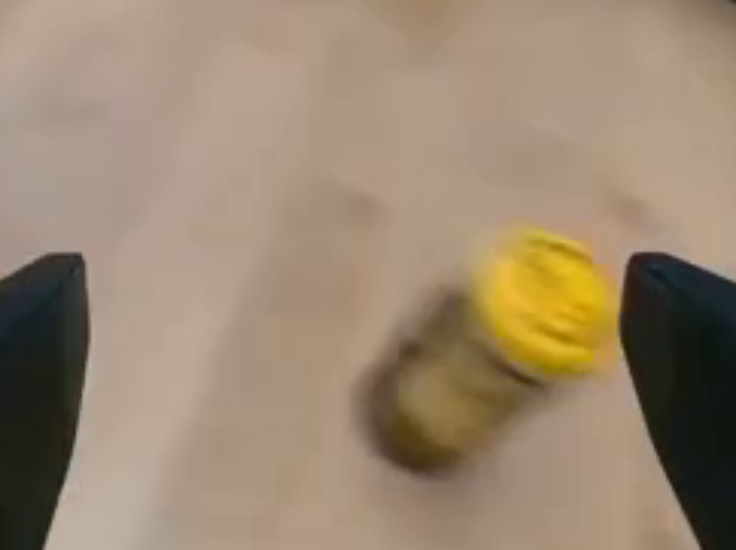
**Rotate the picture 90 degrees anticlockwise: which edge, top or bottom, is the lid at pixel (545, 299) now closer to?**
top

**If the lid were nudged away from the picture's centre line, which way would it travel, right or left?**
right

